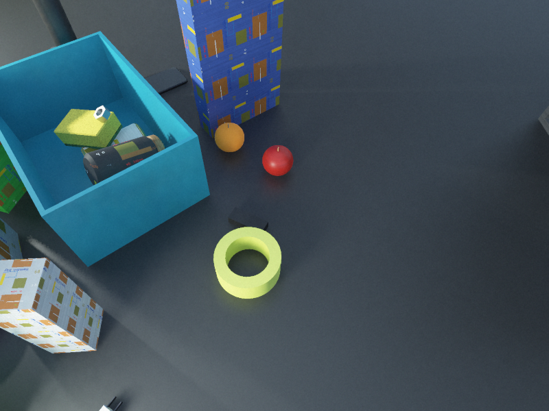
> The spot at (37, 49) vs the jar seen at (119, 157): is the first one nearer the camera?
no
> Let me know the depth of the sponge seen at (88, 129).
around 0.715 meters
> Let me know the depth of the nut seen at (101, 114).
around 0.707 meters
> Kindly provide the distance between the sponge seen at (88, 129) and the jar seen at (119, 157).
around 0.120 meters
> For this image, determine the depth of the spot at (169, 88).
around 0.940 meters
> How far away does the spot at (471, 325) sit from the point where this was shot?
around 0.635 meters
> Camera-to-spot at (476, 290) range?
around 0.669 meters
